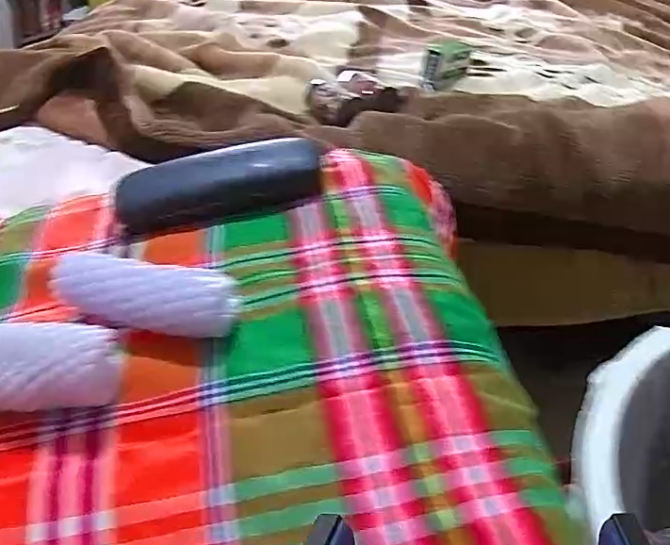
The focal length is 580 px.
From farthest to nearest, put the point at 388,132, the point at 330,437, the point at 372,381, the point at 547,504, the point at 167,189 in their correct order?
the point at 388,132, the point at 167,189, the point at 372,381, the point at 330,437, the point at 547,504

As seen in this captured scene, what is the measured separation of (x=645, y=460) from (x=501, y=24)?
116.3 cm

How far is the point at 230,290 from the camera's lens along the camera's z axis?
275 millimetres

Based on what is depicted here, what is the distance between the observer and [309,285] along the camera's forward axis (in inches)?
12.10

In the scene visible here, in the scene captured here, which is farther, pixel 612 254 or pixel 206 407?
pixel 612 254

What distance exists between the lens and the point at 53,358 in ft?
0.773

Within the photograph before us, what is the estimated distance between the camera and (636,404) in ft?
0.776

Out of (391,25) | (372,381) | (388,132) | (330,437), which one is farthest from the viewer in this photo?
(391,25)

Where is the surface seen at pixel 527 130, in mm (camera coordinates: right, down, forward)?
(202, -161, 602)

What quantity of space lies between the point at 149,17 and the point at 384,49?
2.279 feet

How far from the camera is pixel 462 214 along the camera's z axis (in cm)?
59.5

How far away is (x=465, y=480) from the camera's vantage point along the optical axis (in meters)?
0.201

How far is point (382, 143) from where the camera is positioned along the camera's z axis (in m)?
0.607

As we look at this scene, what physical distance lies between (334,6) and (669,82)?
0.716m

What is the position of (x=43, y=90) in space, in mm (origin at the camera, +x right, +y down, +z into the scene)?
(-461, -292, 787)

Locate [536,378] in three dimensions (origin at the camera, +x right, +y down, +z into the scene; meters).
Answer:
(0.271, 0.142, 0.740)

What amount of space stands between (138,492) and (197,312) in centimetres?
8.9

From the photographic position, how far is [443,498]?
0.643 feet

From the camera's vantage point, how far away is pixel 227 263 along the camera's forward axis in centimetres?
33.3

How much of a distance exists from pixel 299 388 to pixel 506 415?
0.294 feet

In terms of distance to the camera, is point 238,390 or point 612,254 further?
point 612,254

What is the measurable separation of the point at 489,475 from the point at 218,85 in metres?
0.699

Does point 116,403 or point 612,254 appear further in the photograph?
point 612,254
